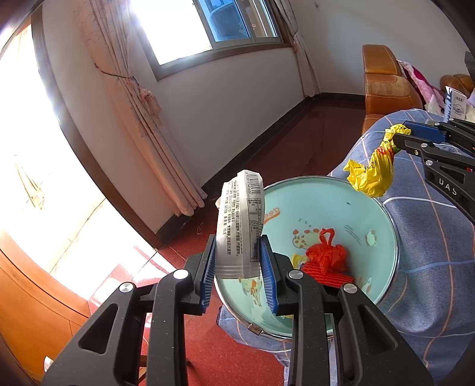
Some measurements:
Q: Which side of the frame, right or left, is free of the yellow plastic bag at column 372, row 175?
A: left
Q: Turning the camera which way, right or left, would fail to move the crumpled red bag at column 326, row 256 toward the centre of the frame?
A: left
Q: If the pale green basin at column 383, row 214 were pushed a little toward the right edge of the frame, would it get farther from the centre?
A: yes
